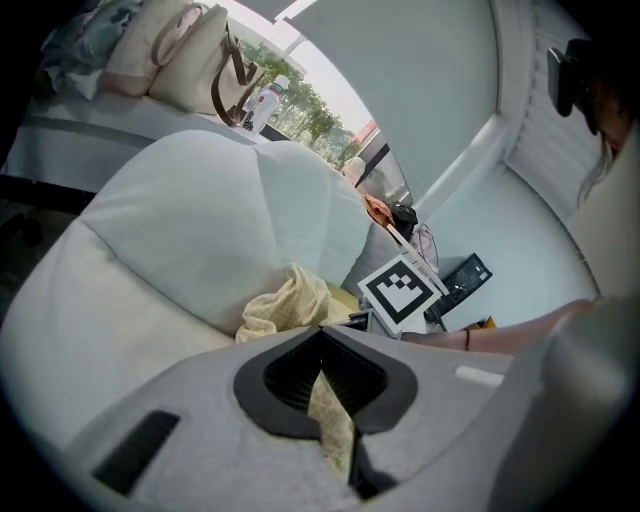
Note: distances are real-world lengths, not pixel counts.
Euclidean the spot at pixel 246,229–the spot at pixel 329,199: 28 cm
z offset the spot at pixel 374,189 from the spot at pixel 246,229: 124 cm
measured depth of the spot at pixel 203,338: 12 cm
